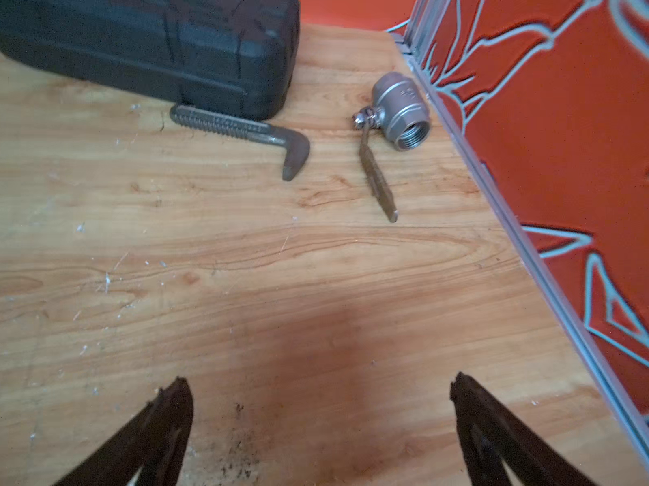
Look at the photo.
**Is the point at 491,290 more distant from the camera than 0.3 metres? (yes/no)**
no

**The point at 501,447 and the point at 129,402: which of them is farther from the lens?**
Looking at the point at 501,447 and the point at 129,402, the one further back is the point at 129,402.

**Now find how far the point at 16,308 is from the point at 100,338. Use m.**
The distance from the point at 100,338 to the point at 16,308 is 0.049 metres.

**How far off is the point at 16,308 from whoever took this picture (m)?**
The point at 16,308 sits 0.150 metres from the camera.

**So how far away from us is the point at 4,76 in this picture (m)?**
The point at 4,76 appears at a camera distance of 0.224 metres.

